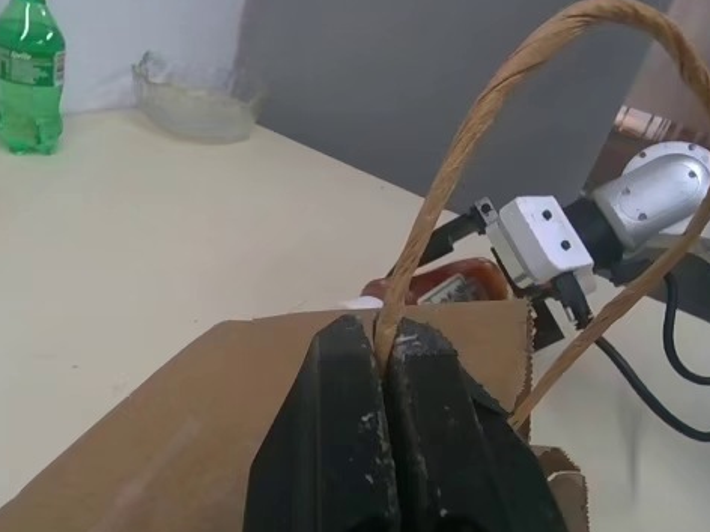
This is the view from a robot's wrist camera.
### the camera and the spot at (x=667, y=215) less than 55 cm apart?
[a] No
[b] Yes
[b]

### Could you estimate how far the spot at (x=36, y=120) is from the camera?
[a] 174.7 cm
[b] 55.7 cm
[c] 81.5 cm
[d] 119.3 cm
[b]

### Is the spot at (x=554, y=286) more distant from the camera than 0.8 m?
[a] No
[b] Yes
[a]

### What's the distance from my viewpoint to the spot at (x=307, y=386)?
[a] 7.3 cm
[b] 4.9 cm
[a]

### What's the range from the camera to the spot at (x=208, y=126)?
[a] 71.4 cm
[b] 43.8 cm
[a]

